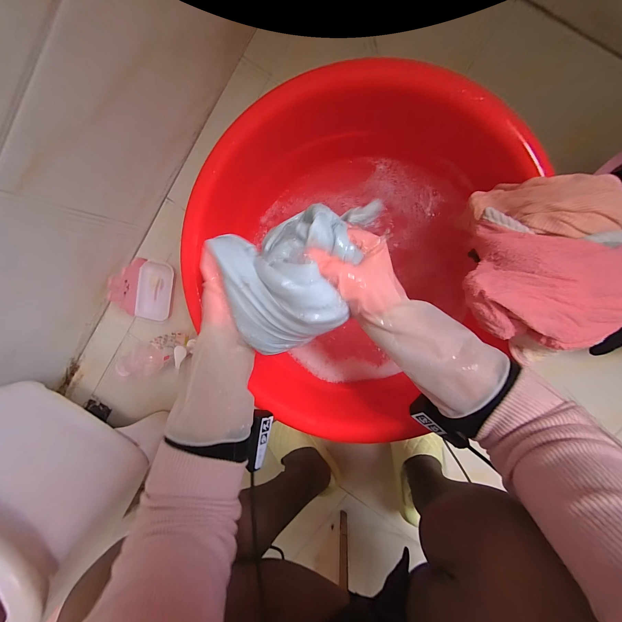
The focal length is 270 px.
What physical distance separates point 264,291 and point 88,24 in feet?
1.401

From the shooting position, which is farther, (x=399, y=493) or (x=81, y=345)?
(x=81, y=345)

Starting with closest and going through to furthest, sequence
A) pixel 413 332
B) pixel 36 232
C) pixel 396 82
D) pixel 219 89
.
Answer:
1. pixel 413 332
2. pixel 396 82
3. pixel 36 232
4. pixel 219 89

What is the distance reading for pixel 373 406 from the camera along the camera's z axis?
487 millimetres

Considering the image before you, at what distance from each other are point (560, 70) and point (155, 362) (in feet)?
3.230

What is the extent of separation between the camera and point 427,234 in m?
0.500

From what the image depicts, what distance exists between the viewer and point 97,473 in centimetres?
46.0

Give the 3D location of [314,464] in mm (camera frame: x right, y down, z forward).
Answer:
(7, 342, 598)

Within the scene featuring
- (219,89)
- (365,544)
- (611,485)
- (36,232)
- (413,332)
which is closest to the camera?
(611,485)

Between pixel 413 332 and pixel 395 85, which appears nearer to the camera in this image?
pixel 413 332

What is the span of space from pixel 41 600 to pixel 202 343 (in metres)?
0.339

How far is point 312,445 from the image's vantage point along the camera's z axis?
0.613 meters

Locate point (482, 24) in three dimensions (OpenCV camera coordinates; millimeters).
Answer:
(319, -531, 497)

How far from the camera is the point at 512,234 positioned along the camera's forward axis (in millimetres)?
316

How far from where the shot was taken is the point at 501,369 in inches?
10.36

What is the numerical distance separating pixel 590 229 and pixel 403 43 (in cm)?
51.1

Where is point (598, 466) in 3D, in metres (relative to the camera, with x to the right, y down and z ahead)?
(0.209, 0.113, 0.194)

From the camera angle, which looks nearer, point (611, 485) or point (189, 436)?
point (611, 485)

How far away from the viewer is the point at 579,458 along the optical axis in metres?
0.203

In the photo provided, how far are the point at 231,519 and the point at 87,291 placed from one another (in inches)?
22.95

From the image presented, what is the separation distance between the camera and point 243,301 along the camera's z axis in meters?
0.276

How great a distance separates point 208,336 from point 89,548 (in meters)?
0.387

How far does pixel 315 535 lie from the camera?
0.710m
